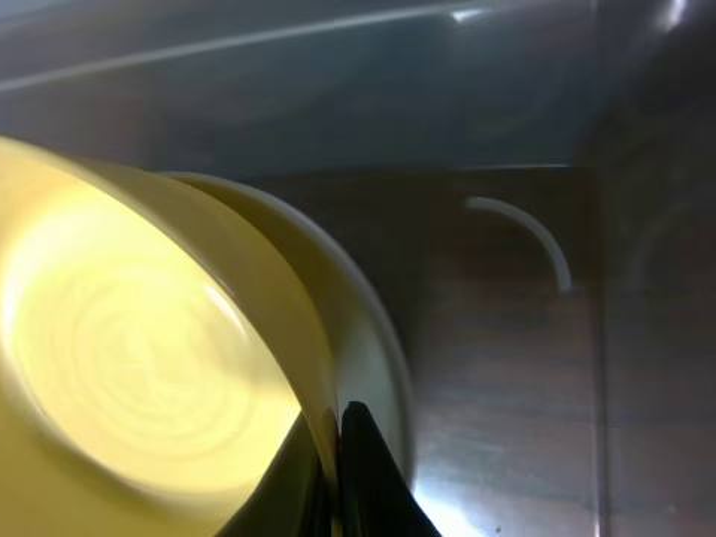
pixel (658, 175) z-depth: 14.0cm
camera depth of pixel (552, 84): 14.7cm
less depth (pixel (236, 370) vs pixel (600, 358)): Pixel (236, 370)
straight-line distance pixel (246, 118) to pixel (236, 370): 9.6cm
